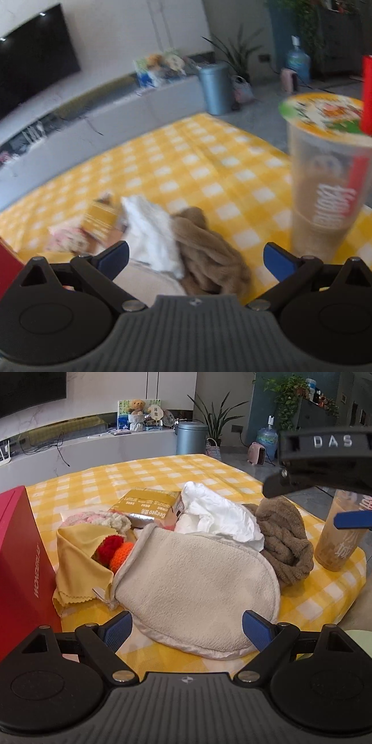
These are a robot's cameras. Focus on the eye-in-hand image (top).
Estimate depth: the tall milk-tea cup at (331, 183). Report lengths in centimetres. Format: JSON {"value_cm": 10.8}
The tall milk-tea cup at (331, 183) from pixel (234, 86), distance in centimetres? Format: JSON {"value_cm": 165.5}
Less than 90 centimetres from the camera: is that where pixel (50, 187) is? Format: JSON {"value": true}
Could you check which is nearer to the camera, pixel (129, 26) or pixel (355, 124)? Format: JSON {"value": "pixel (355, 124)"}
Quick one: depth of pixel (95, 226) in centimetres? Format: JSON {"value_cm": 28.1}
